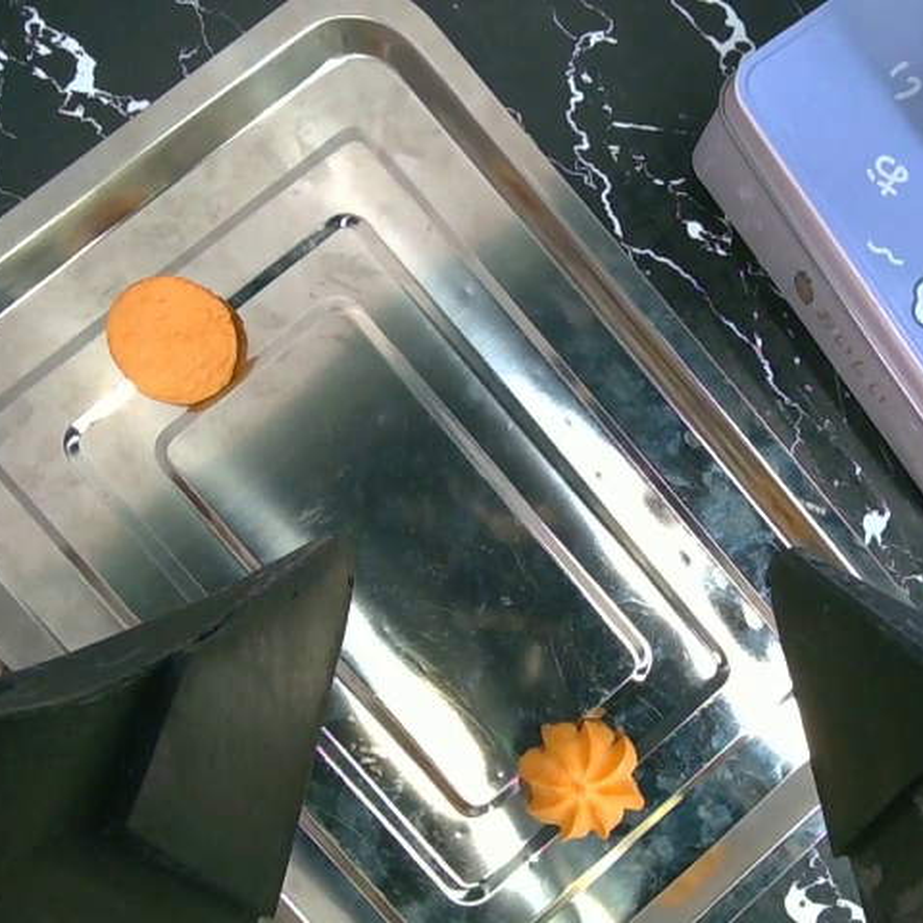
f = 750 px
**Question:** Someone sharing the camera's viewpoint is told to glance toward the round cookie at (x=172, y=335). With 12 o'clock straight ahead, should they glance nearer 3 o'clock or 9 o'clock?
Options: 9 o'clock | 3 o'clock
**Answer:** 9 o'clock

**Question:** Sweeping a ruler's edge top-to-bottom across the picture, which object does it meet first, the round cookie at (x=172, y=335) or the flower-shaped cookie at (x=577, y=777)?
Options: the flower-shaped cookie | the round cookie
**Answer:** the round cookie

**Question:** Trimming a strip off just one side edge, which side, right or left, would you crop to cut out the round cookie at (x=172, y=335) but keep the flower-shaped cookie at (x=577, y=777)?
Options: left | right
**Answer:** left

